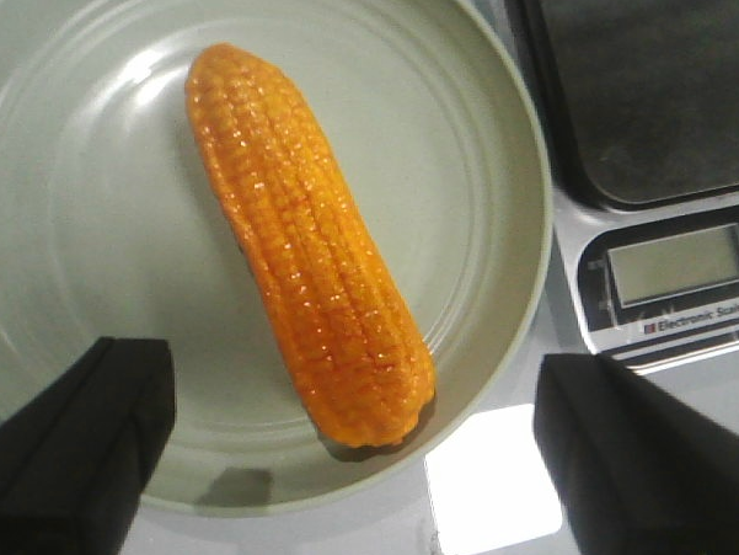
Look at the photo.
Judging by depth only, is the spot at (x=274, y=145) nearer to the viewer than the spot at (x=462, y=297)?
yep
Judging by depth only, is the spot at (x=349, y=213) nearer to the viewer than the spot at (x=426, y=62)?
yep
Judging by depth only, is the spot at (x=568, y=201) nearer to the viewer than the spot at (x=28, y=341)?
nope
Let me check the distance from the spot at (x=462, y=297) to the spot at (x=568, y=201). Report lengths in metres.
0.051 m
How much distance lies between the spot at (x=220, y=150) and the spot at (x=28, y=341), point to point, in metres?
0.083 m
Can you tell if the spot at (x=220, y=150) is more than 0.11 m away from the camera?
yep
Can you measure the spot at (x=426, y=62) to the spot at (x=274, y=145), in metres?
0.079 m
